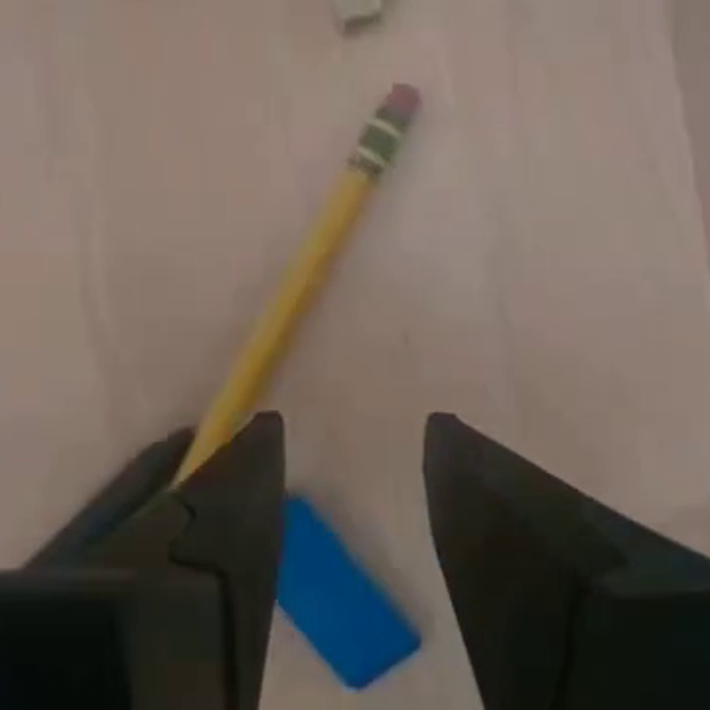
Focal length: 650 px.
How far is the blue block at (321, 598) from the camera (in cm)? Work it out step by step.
Physical size: about 2.1 cm
Opposite edges: (291, 624), (362, 565)
Size in pixels = sqrt((362 - 291)^2 + (624 - 565)^2) = 92 px
Distance from the camera = focal length * physical size / size in pixels = 650 * 2.1 / 92 = 14.8 cm
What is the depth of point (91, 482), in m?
0.154
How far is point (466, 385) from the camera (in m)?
0.147
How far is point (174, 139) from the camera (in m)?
0.147
